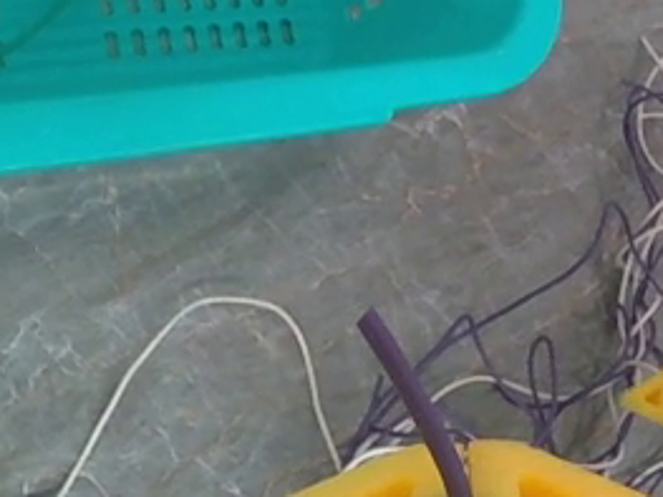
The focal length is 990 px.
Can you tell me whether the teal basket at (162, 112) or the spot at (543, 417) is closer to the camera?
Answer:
the teal basket at (162, 112)
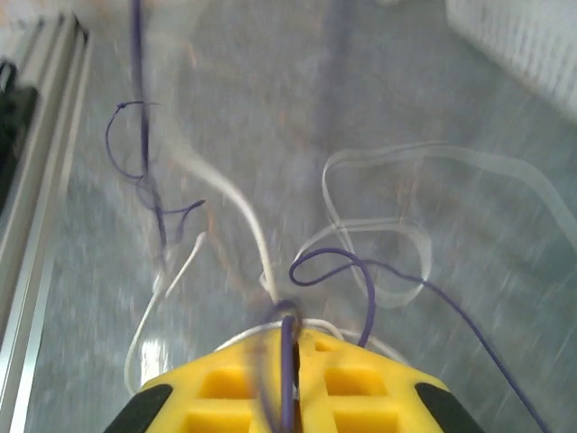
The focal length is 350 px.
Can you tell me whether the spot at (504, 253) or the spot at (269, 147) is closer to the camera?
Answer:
the spot at (504, 253)
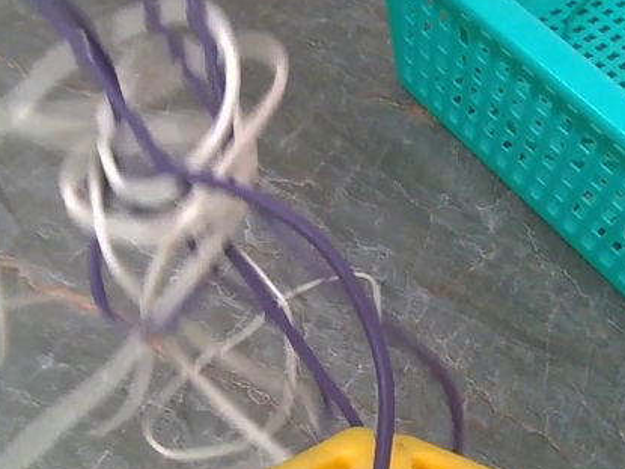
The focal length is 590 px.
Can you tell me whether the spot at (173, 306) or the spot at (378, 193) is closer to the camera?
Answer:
the spot at (173, 306)
